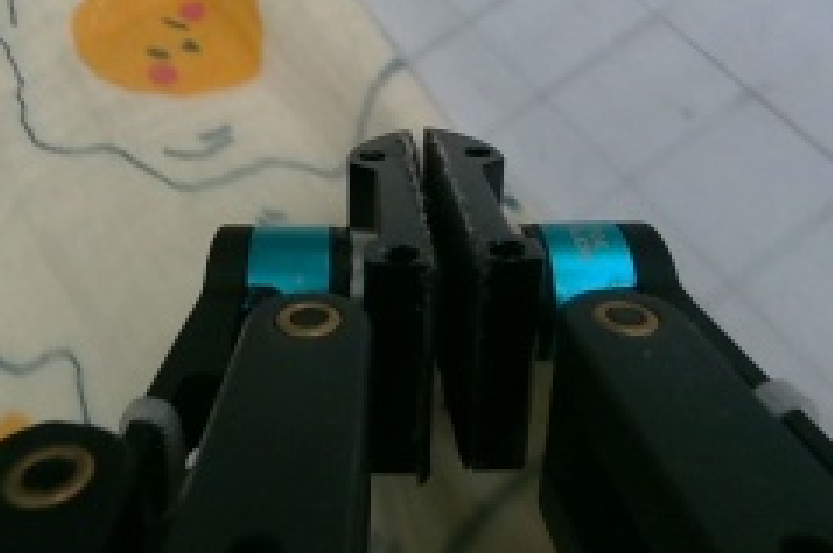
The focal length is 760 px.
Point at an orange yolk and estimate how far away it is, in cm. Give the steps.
Pixel: (169, 19)
Opposite edges: (86, 59), (252, 4)
Size in pixels = √((252 − 86)² + (59 − 4)²) = 175 px
Actual size ≈ 3.3 cm
Depth = focal length × actual size ÷ size in pixels = 760 × 3.3 ÷ 175 = 14.3 cm
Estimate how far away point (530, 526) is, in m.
0.080
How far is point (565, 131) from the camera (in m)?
0.118
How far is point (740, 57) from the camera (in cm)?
11.7
